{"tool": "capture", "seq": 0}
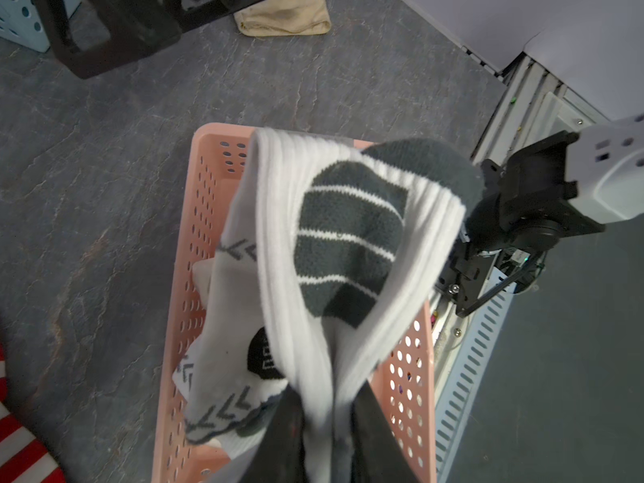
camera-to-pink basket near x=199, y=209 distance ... 240 mm
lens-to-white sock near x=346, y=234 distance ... 87 mm
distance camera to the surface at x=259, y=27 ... 350 mm
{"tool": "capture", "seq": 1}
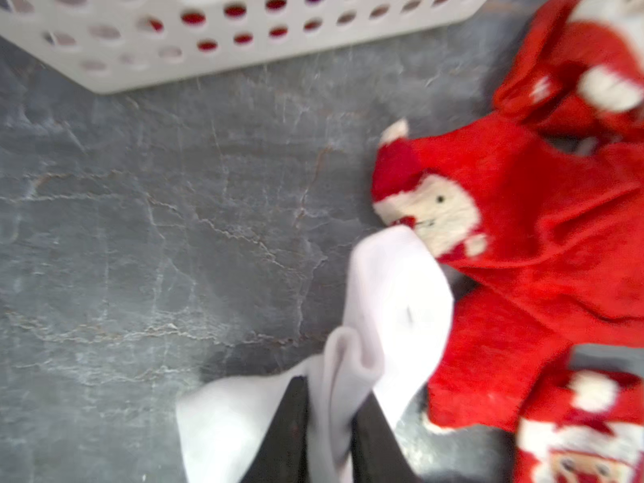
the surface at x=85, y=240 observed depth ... 129 mm
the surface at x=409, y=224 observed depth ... 127 mm
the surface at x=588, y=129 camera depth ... 135 mm
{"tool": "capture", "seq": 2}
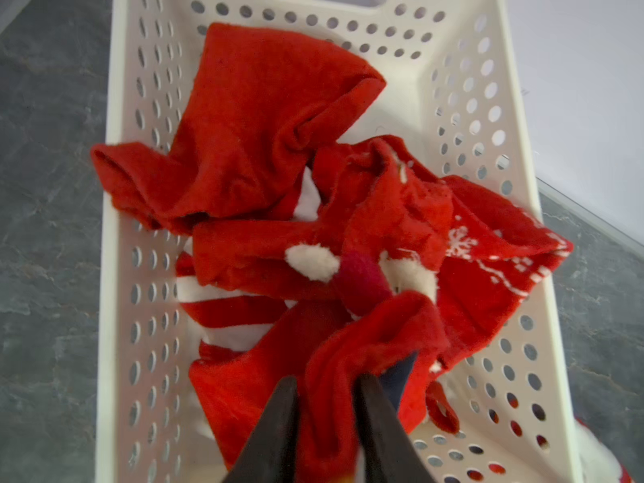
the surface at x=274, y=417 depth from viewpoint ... 71 mm
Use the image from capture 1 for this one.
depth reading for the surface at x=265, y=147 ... 135 mm
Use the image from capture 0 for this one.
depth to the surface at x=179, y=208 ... 298 mm
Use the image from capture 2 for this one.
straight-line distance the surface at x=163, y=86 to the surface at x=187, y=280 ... 103 mm
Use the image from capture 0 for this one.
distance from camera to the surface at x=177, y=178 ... 304 mm
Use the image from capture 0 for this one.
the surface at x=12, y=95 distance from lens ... 287 mm
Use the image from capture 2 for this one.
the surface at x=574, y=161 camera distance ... 253 mm
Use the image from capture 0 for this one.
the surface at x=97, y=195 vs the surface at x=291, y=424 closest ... the surface at x=291, y=424
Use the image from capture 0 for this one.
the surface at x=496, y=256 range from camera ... 340 mm
